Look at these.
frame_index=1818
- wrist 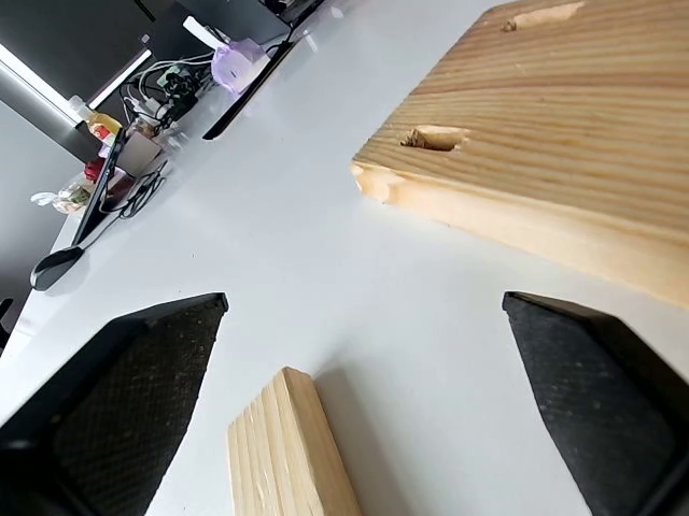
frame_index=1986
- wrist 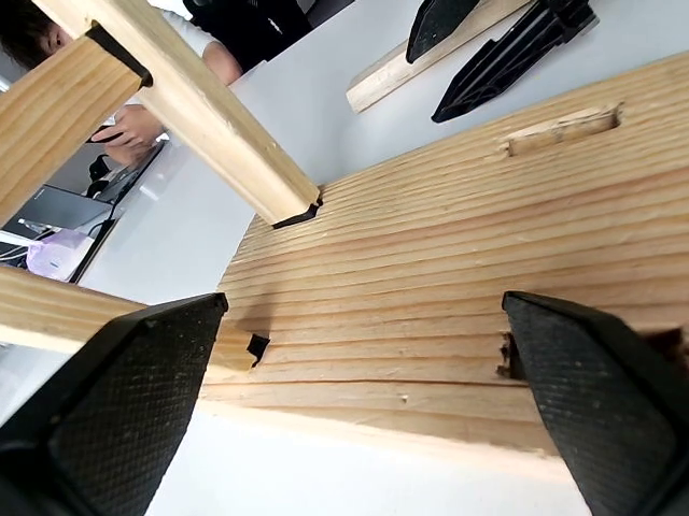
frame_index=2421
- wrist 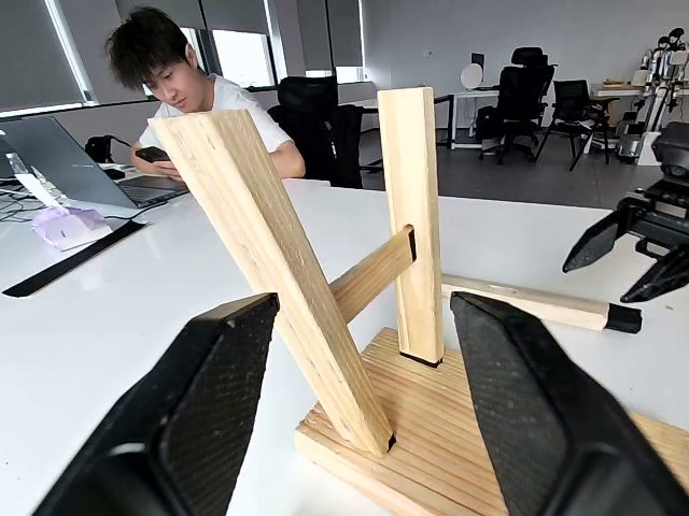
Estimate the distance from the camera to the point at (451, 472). 20.8 centimetres.
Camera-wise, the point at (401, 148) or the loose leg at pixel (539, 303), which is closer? The point at (401, 148).
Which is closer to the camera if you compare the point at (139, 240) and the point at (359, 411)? The point at (359, 411).
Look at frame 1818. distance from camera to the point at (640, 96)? 11.1 centimetres.
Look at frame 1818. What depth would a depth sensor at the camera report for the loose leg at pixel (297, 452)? 11.0 centimetres.
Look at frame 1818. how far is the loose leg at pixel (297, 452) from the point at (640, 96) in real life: 16.8 centimetres.
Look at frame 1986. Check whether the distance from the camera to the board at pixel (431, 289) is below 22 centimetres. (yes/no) Yes.
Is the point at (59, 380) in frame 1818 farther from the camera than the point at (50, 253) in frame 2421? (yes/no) No.
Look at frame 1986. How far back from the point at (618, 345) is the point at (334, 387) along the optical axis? 6.4 centimetres.
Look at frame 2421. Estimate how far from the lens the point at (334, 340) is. 16.6 centimetres.
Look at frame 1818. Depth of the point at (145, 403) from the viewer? 6.3 centimetres.
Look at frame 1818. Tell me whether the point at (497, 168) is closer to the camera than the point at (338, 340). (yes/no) Yes.
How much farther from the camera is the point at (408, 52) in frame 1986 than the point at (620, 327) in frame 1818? 17.0 centimetres.
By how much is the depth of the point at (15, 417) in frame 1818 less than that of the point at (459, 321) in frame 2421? 4.9 centimetres.
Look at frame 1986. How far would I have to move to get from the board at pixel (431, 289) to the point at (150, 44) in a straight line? 16.5 centimetres.
